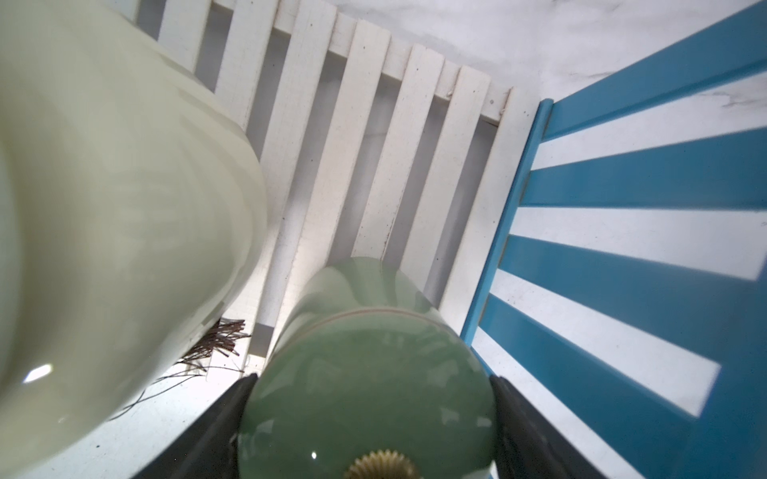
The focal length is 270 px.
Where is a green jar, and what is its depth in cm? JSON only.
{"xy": [374, 381], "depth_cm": 6.6}
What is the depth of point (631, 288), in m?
0.090
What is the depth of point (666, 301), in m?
0.080
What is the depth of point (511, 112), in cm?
15.8
